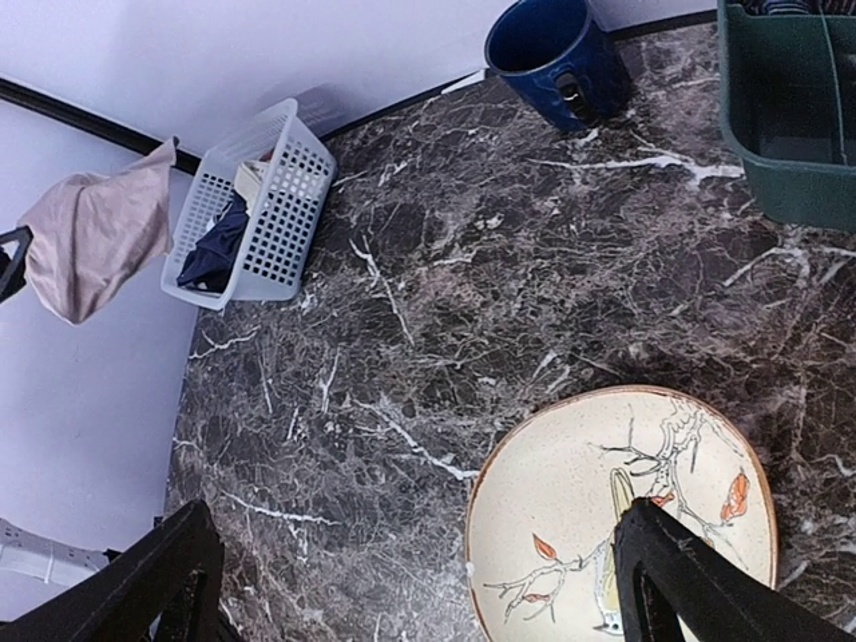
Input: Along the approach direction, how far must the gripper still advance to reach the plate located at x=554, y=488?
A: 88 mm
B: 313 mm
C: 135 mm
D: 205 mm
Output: C: 135 mm
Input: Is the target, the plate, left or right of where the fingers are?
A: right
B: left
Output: A: right
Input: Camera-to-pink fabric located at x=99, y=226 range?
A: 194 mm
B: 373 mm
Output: B: 373 mm
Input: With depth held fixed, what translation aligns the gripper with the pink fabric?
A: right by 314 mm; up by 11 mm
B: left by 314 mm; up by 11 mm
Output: B: left by 314 mm; up by 11 mm
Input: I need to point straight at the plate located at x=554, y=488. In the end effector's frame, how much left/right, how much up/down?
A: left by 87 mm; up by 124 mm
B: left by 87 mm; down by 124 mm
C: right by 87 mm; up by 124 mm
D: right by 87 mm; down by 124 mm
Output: D: right by 87 mm; down by 124 mm
